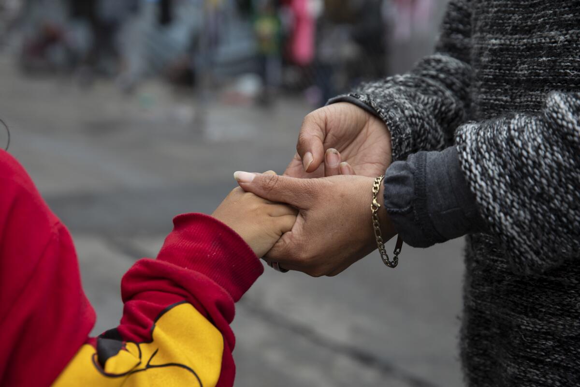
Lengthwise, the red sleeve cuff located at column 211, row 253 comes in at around 77 mm.
